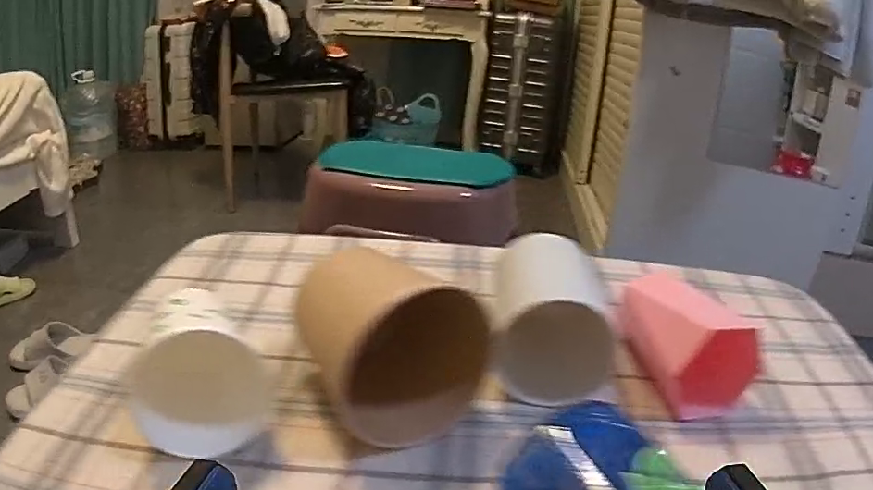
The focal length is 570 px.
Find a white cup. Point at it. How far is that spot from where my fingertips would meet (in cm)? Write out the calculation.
Where the fingertips would meet: at (467, 454), depth ≈ 13.1 cm
White cup: at (554, 329), depth ≈ 30.2 cm
Forward = object depth - fingertip depth = 30.2 - 13.1 = 17.1 cm
Right of the fingertips ≈ 4.6 cm
Down from the fingertips ≈ -2.2 cm
Distance = √(forward² + right² + down²) = √(17.1² + 4.6² + (-2.2)²) = 17.8 cm
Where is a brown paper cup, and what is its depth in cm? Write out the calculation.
Location: (399, 342)
Edge pixels: (295, 312), (475, 393)
Apparent span = √((475 - 295)² + (393 - 312)²) = 197 px
True span ≈ 10.7 cm
Distance from the camera = focal length · true span / apparent span = 570 · 10.7 / 197 = 31.0 cm
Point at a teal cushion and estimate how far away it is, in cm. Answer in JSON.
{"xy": [409, 163], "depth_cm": 88.8}
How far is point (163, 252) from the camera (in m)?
1.56
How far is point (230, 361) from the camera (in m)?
0.25
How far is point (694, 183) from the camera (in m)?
1.26
